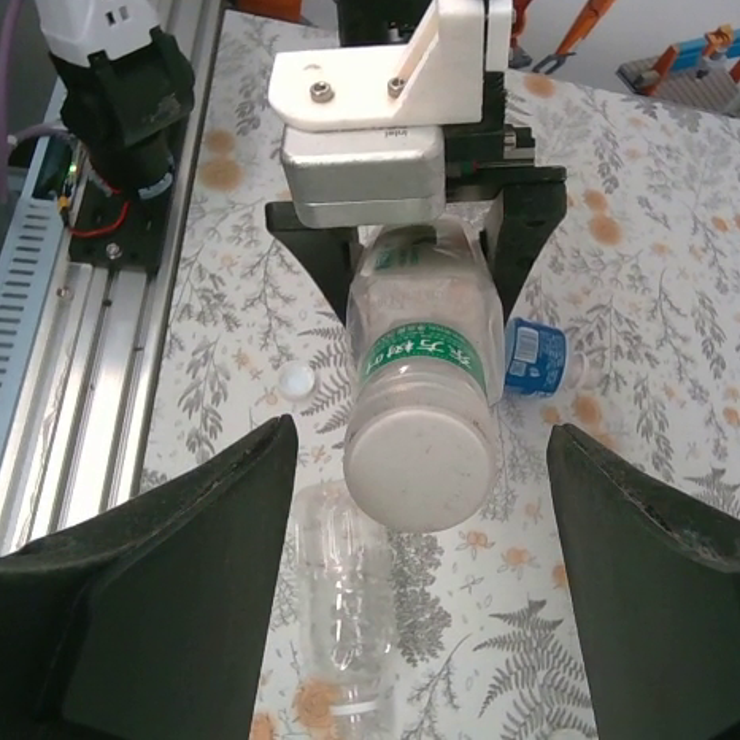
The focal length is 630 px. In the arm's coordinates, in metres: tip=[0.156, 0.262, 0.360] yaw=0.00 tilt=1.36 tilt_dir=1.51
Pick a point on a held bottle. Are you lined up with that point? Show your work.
Held bottle: pixel (423, 394)
Where the gripper would land if it went straight down: (413, 446)
Gap right in the picture ~ 0.002 m
Gap up in the picture ~ 0.013 m
Picture right, in the arm's axes = (cos(yaw), sin(yaw)) = (cos(0.00), sin(0.00)) = (1.000, 0.000)
Picture up, in the arm's axes = (-sin(yaw), cos(yaw)) = (0.000, 1.000)
Move = gap right * picture right + gap up * picture up = 0.002 * (1.000, 0.000) + 0.013 * (0.000, 1.000) = (0.002, 0.013) m
New position = tip + move = (0.156, 0.262) + (0.002, 0.013) = (0.158, 0.275) m
Distance to move = sqrt(0.002**2 + 0.013**2) = 0.013 m
Lined up (within 0.02 m)? 0.013 < 0.02, so yes
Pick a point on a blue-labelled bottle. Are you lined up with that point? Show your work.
Blue-labelled bottle: pixel (537, 356)
Where the gripper would land if it went straight down: (413, 446)
Gap right in the picture ~ 0.175 m
Gap up in the picture ~ 0.190 m
Picture right, in the arm's axes = (cos(yaw), sin(yaw)) = (cos(0.00), sin(0.00)) = (1.000, 0.000)
Picture up, in the arm's axes = (-sin(yaw), cos(yaw)) = (0.000, 1.000)
Move = gap right * picture right + gap up * picture up = 0.175 * (1.000, 0.000) + 0.190 * (0.000, 1.000) = (0.175, 0.190) m
New position = tip + move = (0.156, 0.262) + (0.175, 0.190) = (0.331, 0.452) m
Distance to move = sqrt(0.175**2 + 0.190**2) = 0.258 m
Lined up (within 0.02 m)? 0.258 >= 0.02, so no
